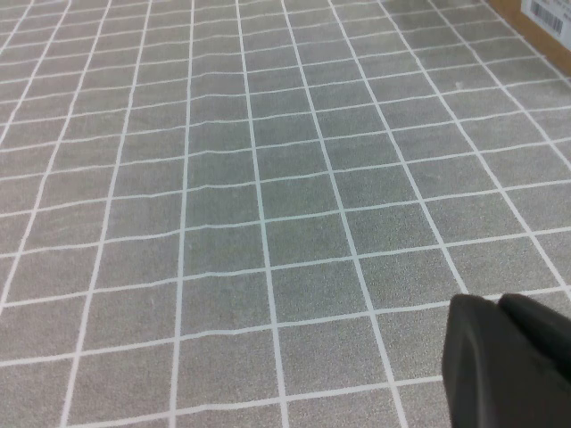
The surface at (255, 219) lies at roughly 320 millimetres from the camera.
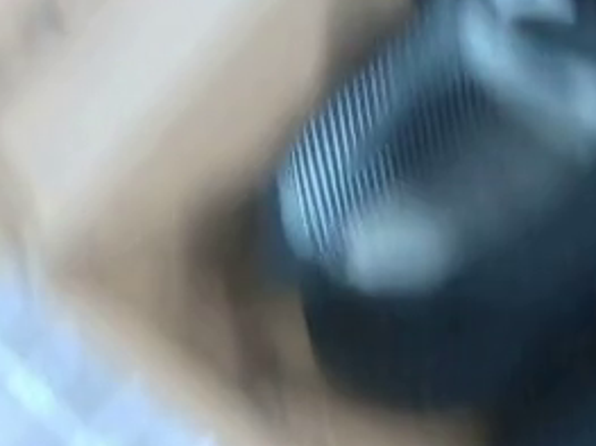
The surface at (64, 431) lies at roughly 496 millimetres from the camera.
